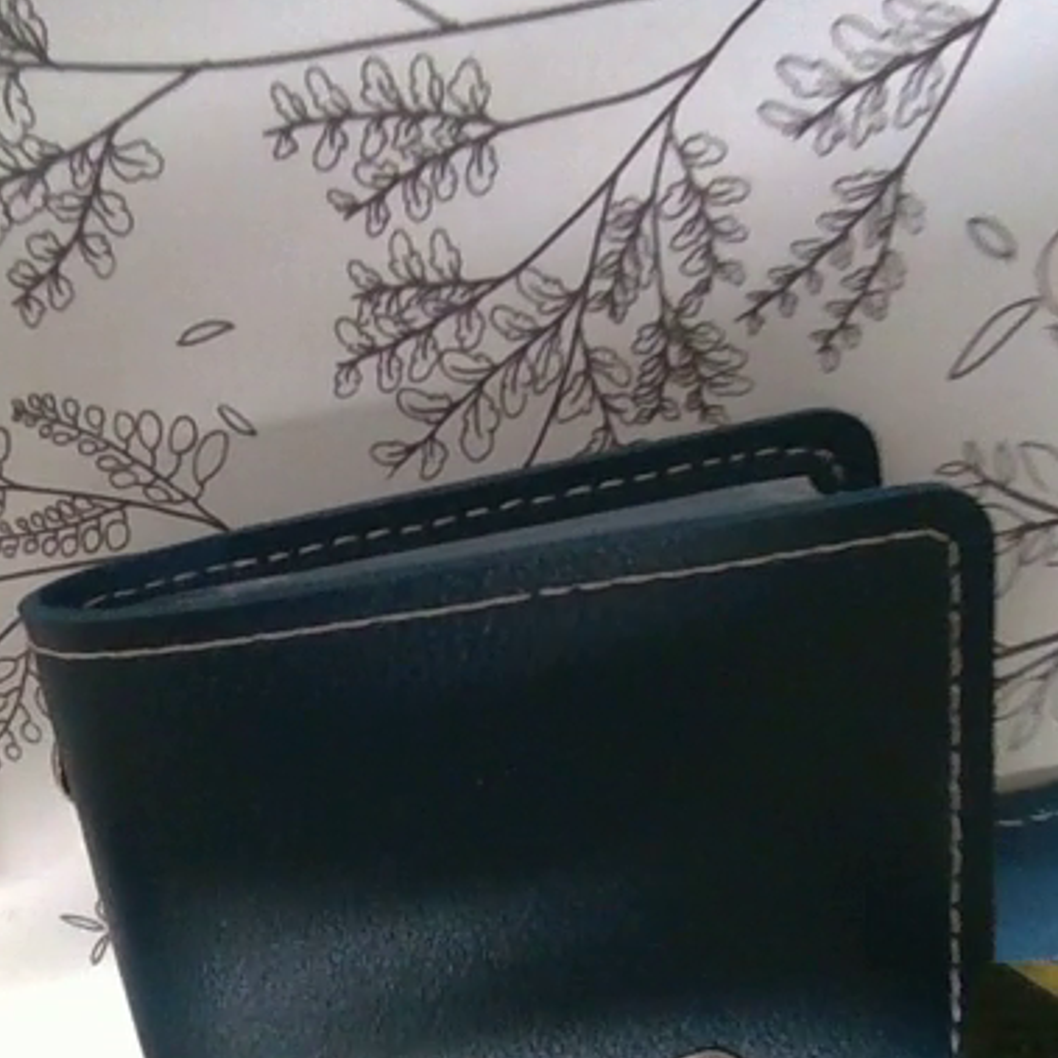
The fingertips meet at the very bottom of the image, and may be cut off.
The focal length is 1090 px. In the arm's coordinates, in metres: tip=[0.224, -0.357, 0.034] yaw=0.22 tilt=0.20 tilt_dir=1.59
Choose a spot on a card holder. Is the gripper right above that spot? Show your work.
Card holder: at (529, 788)
Going straight down, the gripper lands at: (446, 1017)
Gap right in the image ~ 0.007 m
Gap up in the image ~ 0.022 m
Image right, in the arm's axes = (cos(yaw), sin(yaw)) = (cos(0.22), sin(0.22)) = (0.976, 0.218)
Image up, in the arm's axes = (-sin(yaw), cos(yaw)) = (-0.218, 0.976)
Move = gap right * image right + gap up * image up = 0.007 * (0.976, 0.218) + 0.022 * (-0.218, 0.976) = (0.002, 0.023) m
Target = tip + move = (0.224, -0.357) + (0.002, 0.023) = (0.226, -0.334) m
Length of the move = sqrt(0.002**2 + 0.023**2) = 0.023 m
Lined up (within 0.02 m)? 0.023 >= 0.02, so no
